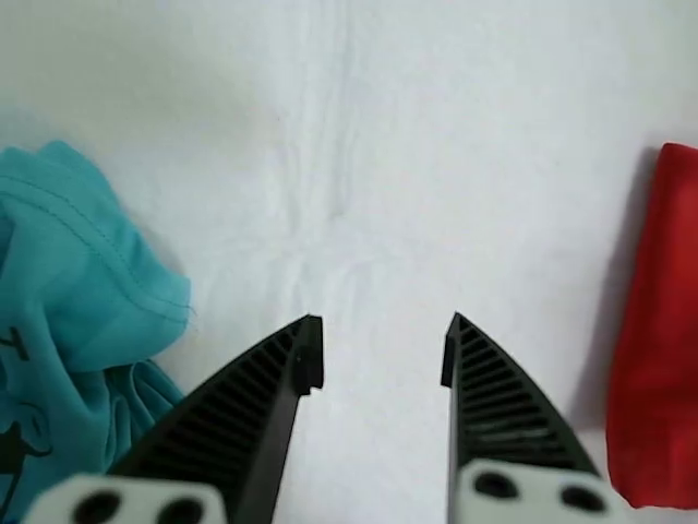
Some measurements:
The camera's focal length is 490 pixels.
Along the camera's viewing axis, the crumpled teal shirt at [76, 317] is 18.2 cm out.
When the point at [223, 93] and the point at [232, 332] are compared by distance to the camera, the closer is the point at [223, 93].
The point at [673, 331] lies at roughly 22.0 cm from the camera.
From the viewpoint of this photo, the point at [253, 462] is 8.4 cm away.
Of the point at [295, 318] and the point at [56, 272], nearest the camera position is the point at [56, 272].
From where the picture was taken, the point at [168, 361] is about 22.7 cm away.
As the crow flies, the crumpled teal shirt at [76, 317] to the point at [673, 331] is 24.8 cm.
